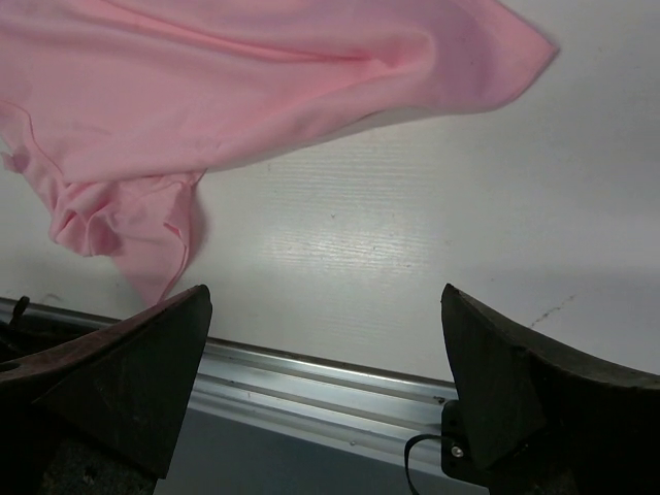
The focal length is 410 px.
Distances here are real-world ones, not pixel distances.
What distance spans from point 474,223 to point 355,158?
0.11 m

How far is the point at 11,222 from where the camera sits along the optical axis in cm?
55.6

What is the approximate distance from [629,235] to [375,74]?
208 millimetres

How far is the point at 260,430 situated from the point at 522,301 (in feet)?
1.02

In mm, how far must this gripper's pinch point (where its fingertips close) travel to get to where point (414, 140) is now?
197

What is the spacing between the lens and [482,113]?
284 millimetres

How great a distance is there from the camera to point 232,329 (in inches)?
16.83

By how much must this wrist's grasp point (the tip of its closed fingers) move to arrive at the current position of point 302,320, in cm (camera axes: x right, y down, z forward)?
(-2.9, 5.3, 23.8)

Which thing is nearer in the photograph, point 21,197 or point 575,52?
point 575,52

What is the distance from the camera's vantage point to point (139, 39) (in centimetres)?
39.4

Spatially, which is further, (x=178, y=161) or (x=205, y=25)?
(x=178, y=161)

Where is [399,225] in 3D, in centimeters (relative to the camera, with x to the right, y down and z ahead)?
(4.9, -1.6, 32.7)

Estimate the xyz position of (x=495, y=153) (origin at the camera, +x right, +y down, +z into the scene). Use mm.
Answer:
(111, -65, 286)

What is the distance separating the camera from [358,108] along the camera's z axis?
1.029 ft

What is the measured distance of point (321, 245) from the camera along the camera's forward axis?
361 millimetres

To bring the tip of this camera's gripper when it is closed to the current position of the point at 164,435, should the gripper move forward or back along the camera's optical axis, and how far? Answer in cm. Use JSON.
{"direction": "back", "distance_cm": 3.8}

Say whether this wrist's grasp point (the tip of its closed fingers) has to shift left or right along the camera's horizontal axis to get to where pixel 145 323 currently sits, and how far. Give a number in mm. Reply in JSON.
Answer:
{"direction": "left", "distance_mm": 44}

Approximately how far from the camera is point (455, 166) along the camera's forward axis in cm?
29.9

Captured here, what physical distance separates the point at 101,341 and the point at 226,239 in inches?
12.56

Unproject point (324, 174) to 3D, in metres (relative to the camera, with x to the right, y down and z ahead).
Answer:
(-0.012, -0.060, 0.345)

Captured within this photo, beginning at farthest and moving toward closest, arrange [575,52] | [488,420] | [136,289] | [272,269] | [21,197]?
[21,197]
[136,289]
[272,269]
[575,52]
[488,420]

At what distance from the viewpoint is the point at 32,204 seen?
1.733ft

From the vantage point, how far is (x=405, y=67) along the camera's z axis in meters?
0.29

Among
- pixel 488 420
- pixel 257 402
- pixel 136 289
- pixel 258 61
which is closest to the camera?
pixel 488 420

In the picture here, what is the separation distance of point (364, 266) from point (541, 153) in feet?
0.52

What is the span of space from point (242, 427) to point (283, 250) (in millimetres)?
220

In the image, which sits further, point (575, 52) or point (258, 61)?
point (258, 61)
